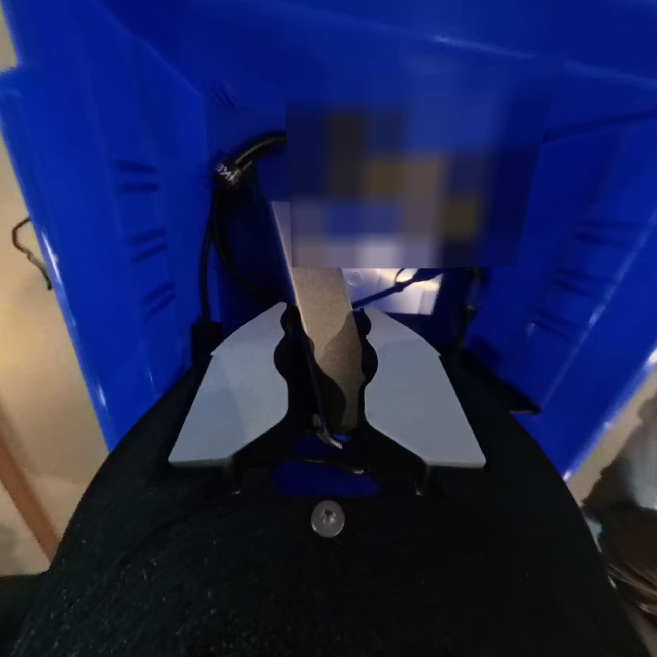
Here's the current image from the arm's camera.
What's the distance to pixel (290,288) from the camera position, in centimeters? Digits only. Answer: 13.1
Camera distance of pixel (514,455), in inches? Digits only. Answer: 2.5
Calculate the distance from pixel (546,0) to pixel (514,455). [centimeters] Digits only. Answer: 10.9
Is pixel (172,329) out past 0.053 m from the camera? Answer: yes
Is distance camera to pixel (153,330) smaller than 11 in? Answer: yes
